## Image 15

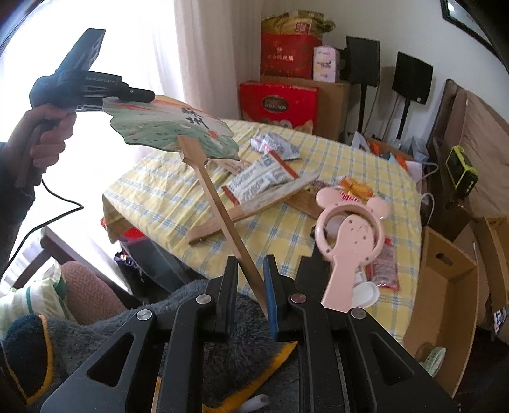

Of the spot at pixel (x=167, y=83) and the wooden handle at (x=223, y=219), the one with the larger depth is the spot at pixel (x=167, y=83).
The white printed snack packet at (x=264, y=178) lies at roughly 11 in from the camera.
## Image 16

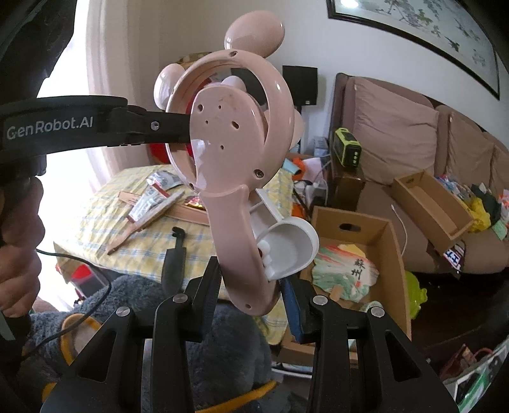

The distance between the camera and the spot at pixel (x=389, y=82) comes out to 30 in.
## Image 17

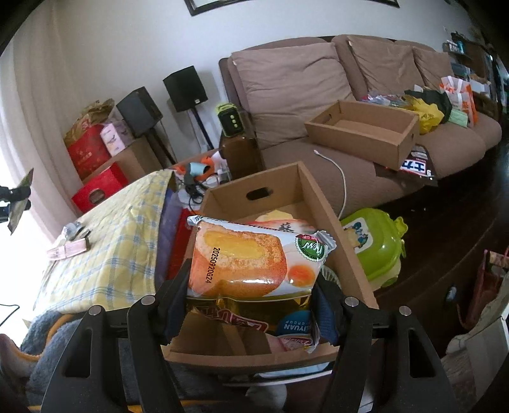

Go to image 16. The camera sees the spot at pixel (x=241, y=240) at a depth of 4 in.
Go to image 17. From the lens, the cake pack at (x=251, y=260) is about 4 in away.
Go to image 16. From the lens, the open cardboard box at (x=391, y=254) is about 16 in away.
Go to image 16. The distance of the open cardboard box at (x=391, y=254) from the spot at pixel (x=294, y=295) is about 19 in.
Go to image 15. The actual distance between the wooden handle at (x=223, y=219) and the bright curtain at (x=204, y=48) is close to 25 in.
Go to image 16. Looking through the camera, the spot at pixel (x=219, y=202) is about 4 in away.
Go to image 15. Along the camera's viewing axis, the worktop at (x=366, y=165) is 14 in out.
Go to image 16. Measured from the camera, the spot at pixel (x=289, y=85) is 34 in away.
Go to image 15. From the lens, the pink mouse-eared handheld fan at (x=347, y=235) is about 8 in away.
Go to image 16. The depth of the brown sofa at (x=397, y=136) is 27 in.
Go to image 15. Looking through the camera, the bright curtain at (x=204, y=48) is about 18 in away.
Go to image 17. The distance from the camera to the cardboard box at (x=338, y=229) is 10 in.
